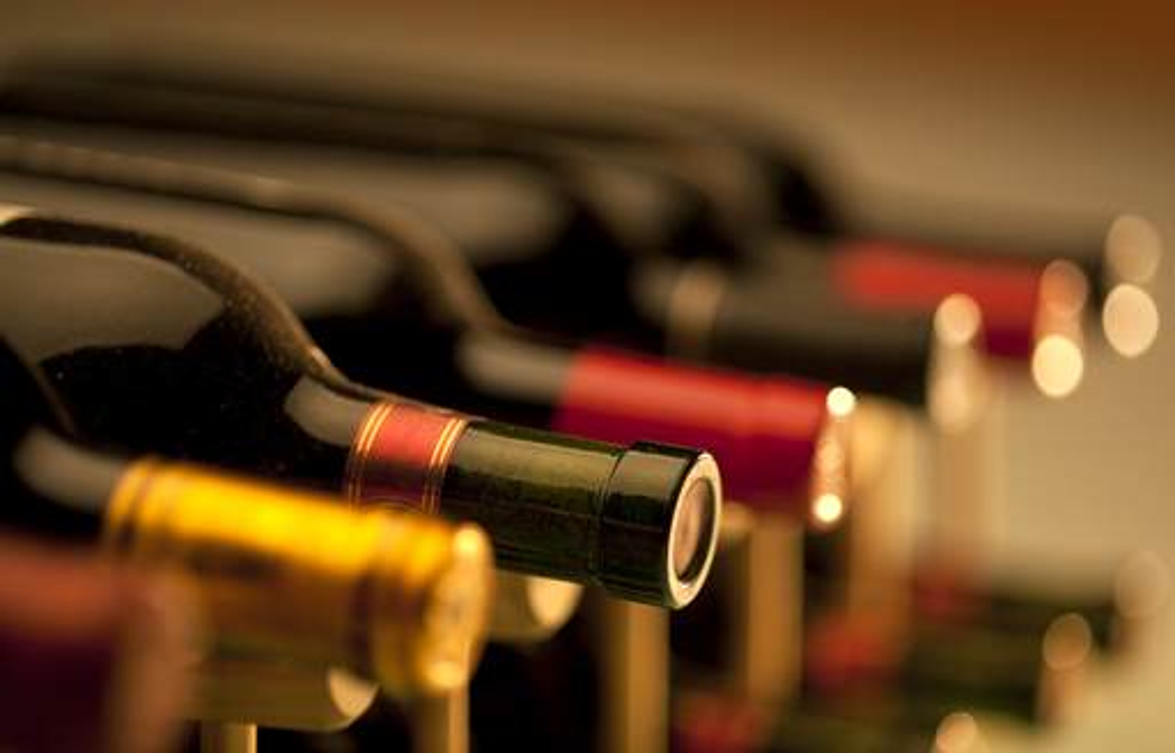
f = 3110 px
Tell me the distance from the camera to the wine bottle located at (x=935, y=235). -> around 0.795 m
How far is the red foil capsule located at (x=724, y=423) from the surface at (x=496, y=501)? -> around 0.072 m
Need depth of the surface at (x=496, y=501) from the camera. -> around 0.516 m
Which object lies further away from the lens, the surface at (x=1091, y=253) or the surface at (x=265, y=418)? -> the surface at (x=1091, y=253)
